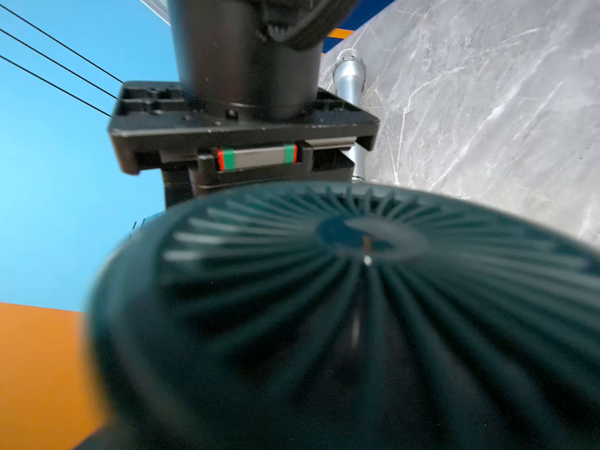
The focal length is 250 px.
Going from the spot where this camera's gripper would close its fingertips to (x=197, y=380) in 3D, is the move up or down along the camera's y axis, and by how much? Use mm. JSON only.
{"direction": "up", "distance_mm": 19}

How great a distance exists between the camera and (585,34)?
7.62 inches

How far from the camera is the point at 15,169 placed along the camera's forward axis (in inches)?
15.80

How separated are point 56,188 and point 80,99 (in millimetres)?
156

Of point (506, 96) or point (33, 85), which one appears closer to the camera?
point (506, 96)

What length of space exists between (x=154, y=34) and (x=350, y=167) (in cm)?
65.6

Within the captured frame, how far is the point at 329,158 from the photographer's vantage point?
0.11m

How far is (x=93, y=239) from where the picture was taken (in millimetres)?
457

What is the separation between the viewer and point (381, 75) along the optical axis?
358mm

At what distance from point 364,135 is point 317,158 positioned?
2.3cm

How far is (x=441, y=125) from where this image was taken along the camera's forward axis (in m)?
0.26

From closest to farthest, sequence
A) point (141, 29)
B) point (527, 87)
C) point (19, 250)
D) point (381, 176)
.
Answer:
point (527, 87) < point (381, 176) < point (19, 250) < point (141, 29)

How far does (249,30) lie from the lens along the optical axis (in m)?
0.07

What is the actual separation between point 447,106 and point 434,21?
0.459 feet

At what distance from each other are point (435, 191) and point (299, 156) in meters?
0.20

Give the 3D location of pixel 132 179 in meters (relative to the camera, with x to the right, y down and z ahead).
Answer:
(-0.325, -0.084, 0.504)

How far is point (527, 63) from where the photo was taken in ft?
0.72

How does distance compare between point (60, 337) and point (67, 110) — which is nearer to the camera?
point (60, 337)

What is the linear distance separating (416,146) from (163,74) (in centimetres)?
55.7

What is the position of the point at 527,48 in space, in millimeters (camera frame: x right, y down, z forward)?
(211, -154, 224)

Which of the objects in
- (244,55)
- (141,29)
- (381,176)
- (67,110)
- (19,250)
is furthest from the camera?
(141,29)

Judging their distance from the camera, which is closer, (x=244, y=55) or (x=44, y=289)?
(x=244, y=55)

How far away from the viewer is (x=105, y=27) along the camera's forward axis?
49.1cm

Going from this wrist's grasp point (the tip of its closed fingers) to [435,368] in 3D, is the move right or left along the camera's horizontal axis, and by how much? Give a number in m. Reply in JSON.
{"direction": "right", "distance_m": 0.026}

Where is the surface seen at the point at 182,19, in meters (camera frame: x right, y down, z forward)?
(-0.035, -0.058, 0.076)

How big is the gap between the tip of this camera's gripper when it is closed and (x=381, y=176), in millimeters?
247

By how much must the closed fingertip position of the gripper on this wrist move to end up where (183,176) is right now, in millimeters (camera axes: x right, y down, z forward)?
(-49, -67, 3)
